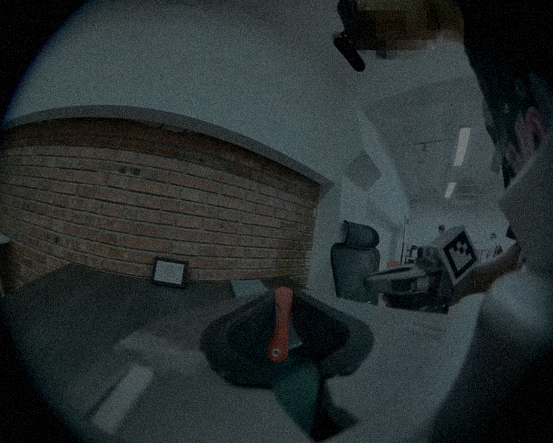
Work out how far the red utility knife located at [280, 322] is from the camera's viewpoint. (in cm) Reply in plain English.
9.6cm from the camera.

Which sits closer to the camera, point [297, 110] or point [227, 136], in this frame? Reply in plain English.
Pretty sure it's point [227, 136].

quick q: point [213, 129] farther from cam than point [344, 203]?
No.

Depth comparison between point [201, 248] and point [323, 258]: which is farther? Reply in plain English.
That's point [323, 258].

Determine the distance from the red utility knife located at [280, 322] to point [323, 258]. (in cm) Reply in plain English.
approx 79.3cm

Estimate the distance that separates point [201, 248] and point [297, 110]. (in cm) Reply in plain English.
My estimate is 93.9cm.

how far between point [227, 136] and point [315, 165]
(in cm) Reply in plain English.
51.2cm or so.

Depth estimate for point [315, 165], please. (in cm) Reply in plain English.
About 73.1cm.

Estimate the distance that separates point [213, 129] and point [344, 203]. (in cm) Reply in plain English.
Approximately 83.1cm.

